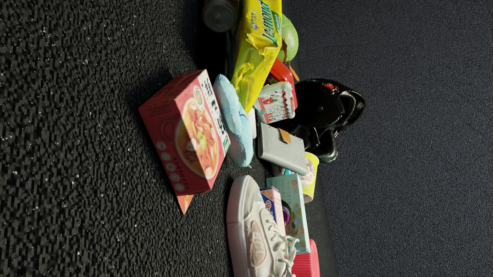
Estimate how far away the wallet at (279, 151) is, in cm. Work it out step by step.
Edges: (259, 122), (305, 174)
Actual size ≈ 16.2 cm
Apparent size = √((305 - 259)² + (174 - 122)²) = 69 px
Focal length ≈ 350 px
Distance from the camera = focal length · actual size / apparent size = 350 · 16.2 / 69 = 82.2 cm
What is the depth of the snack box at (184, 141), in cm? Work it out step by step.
Edges: (167, 84), (212, 188)
Actual size ≈ 12.8 cm
Apparent size = √((212 - 167)² + (188 - 84)²) = 113 px
Distance from the camera = focal length · actual size / apparent size = 350 · 12.8 / 113 = 39.6 cm
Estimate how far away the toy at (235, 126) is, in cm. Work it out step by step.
Edges: (222, 74), (243, 167)
Actual size ≈ 13.7 cm
Apparent size = √((243 - 222)² + (167 - 74)²) = 95 px
Distance from the camera = focal length · actual size / apparent size = 350 · 13.7 / 95 = 50.5 cm
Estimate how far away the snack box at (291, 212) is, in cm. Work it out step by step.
Edges: (285, 174), (298, 253)
Actual size ≈ 17.7 cm
Apparent size = √((298 - 285)² + (253 - 174)²) = 80 px
Distance from the camera = focal length · actual size / apparent size = 350 · 17.7 / 80 = 77.4 cm
